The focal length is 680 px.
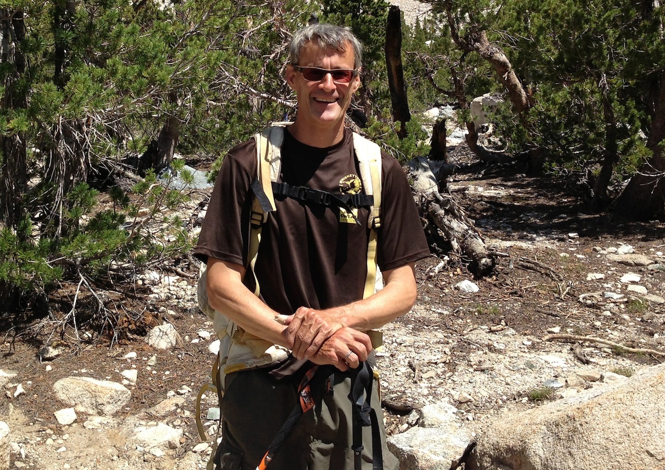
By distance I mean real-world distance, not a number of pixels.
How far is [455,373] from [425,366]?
0.22 meters

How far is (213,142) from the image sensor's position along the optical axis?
22.6ft

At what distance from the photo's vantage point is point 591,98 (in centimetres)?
951

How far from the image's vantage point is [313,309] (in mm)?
2120

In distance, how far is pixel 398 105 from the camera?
321 inches

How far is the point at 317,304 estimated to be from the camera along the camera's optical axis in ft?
7.04

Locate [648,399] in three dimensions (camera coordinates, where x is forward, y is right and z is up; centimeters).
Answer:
(272, 127, -66)

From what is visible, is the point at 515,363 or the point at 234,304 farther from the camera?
the point at 515,363

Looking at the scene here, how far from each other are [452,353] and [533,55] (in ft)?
20.7

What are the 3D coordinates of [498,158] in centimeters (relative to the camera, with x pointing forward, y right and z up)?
(1441, 354, 163)

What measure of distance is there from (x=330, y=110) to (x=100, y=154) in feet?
11.3

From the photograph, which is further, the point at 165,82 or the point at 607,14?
the point at 607,14

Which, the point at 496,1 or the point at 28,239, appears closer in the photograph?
the point at 28,239

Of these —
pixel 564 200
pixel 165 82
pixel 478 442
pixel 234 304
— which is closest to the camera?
pixel 234 304

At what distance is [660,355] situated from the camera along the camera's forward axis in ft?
16.6

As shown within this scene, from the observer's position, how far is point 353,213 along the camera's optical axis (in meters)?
2.13

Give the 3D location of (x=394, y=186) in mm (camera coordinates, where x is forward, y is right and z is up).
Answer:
(2199, 199, 157)

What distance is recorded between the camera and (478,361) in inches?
196

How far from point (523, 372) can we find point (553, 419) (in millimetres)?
1903

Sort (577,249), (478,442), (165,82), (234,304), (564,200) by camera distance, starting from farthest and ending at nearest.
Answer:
(564,200) → (577,249) → (165,82) → (478,442) → (234,304)

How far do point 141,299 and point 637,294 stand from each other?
4.57 m

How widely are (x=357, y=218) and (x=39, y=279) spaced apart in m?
3.36

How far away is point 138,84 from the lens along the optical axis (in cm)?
444
